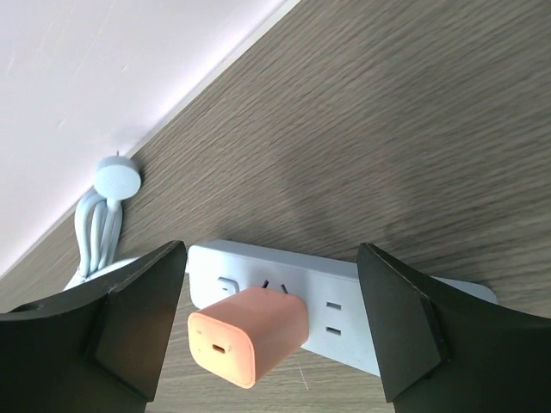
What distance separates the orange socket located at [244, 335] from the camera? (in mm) Roughly 138 mm.
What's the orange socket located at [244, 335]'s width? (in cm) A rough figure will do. Roughly 6 cm.
